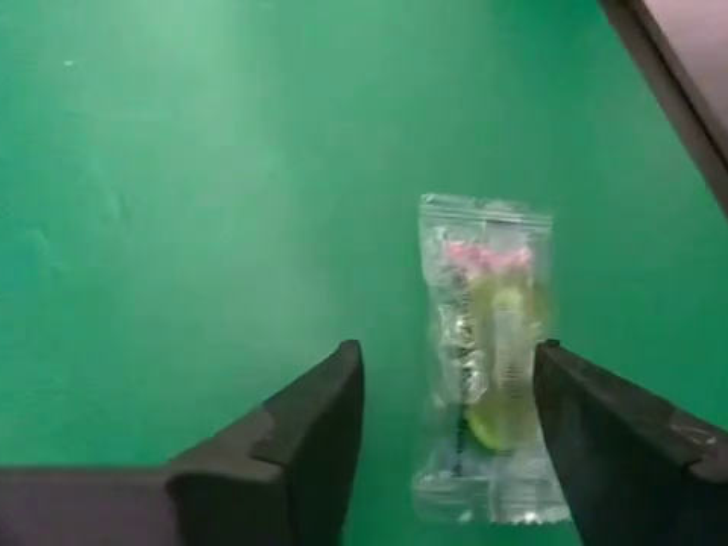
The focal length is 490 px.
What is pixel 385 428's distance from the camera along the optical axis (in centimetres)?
11.6

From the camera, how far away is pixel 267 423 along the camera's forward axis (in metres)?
0.070

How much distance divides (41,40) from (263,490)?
0.474ft

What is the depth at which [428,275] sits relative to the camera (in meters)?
0.128

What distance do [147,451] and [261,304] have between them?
1.59 inches

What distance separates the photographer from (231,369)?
117mm

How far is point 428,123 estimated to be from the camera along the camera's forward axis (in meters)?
0.146

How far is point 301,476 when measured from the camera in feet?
0.210

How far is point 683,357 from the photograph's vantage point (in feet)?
0.429

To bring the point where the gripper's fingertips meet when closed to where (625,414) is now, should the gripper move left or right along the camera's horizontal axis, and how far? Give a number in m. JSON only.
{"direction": "right", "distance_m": 0.018}

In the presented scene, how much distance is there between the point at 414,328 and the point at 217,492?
0.283ft

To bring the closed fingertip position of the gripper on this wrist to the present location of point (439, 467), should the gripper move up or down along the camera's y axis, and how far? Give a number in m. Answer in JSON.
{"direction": "down", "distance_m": 0.026}

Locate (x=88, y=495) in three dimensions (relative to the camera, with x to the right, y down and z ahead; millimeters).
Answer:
(-20, 16, 37)

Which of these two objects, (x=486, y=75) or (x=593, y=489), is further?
(x=486, y=75)

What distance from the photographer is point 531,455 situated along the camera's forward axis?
0.114 meters

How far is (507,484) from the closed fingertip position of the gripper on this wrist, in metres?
0.033

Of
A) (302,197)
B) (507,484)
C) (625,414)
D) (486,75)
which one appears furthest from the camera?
(486,75)

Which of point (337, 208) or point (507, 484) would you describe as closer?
point (507, 484)

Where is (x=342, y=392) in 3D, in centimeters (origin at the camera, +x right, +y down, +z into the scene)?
(-0.4, 2.0, 8.2)

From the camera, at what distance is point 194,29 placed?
0.482ft

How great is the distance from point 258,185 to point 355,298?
0.040 m

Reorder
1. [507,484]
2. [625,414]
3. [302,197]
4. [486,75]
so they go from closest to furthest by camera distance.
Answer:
[625,414]
[507,484]
[302,197]
[486,75]

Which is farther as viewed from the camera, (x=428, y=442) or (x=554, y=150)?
(x=554, y=150)

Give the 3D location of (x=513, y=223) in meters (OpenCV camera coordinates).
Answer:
(0.042, -0.014, 0.136)

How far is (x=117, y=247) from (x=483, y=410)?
0.097 meters

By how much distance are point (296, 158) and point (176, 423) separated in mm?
73

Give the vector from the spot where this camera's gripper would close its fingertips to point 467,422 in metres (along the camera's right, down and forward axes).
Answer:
(0.005, 0.016, 0.007)
